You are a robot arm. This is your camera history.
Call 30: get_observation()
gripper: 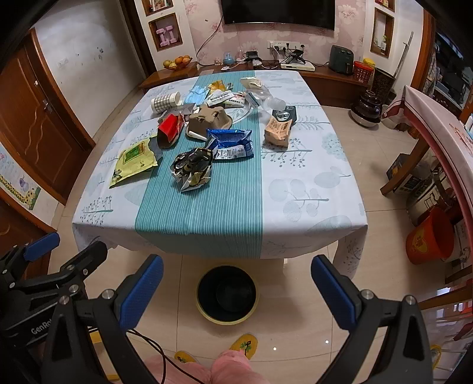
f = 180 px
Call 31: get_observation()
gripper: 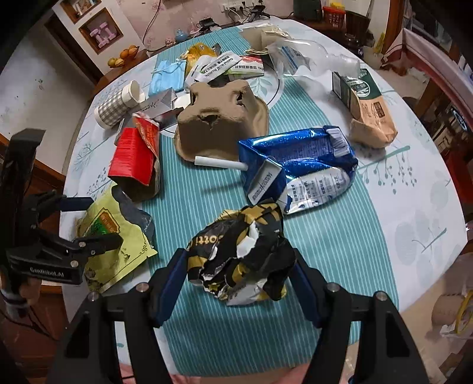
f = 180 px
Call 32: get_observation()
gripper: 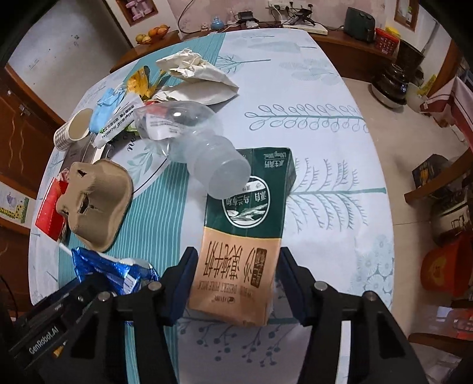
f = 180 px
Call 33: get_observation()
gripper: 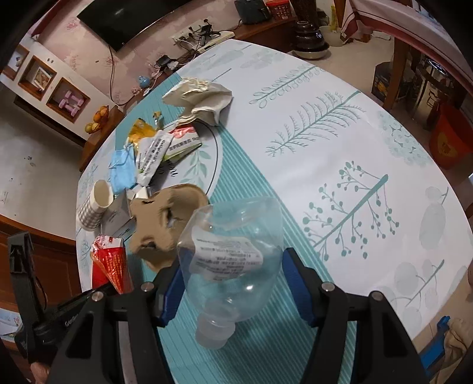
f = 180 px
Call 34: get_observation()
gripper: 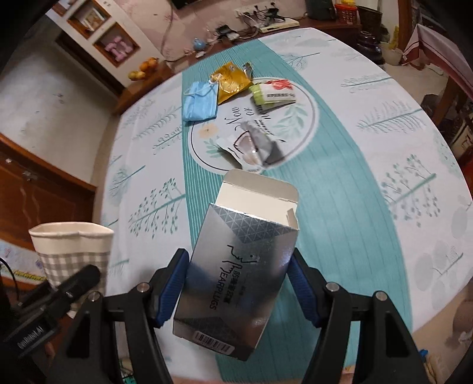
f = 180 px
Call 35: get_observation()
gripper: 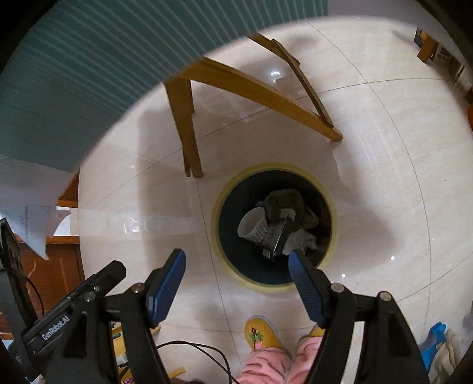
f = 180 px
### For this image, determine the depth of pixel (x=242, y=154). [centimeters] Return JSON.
{"value_cm": 60.4}

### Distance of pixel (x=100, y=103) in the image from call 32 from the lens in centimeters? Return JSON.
{"value_cm": 20.1}

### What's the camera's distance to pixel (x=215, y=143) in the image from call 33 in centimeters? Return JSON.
{"value_cm": 21.8}

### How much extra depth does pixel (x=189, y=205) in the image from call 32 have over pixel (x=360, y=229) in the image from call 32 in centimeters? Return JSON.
{"value_cm": 3.1}

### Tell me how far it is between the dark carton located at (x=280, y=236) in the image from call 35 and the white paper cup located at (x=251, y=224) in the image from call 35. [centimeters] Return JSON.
{"value_cm": 7.5}

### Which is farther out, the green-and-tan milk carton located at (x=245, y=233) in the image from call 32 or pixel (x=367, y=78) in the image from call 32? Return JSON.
{"value": "pixel (x=367, y=78) in the image from call 32"}

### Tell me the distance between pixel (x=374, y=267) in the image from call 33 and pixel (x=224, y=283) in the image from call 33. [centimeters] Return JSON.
{"value_cm": 12.5}

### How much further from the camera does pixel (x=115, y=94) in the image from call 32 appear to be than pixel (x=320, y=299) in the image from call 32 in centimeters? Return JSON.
{"value_cm": 14.3}

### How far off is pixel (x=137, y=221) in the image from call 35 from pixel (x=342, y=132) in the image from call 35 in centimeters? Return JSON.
{"value_cm": 94.8}

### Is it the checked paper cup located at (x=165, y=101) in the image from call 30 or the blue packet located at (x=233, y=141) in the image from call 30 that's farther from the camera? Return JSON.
{"value": "checked paper cup"}

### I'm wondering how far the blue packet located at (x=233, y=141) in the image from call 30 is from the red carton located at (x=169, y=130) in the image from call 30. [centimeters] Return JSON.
{"value_cm": 15.0}

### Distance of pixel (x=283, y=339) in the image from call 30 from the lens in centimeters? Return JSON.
{"value_cm": 64.3}

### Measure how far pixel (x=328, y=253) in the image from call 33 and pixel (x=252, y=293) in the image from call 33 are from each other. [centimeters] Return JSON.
{"value_cm": 7.3}

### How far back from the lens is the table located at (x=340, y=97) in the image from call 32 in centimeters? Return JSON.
{"value_cm": 15.9}

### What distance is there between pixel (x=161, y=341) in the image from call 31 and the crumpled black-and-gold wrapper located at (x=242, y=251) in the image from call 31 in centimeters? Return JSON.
{"value_cm": 14.2}

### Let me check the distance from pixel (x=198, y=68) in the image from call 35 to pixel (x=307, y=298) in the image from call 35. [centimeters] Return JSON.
{"value_cm": 25.2}

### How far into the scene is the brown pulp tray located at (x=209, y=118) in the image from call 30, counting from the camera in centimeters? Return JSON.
{"value_cm": 34.6}

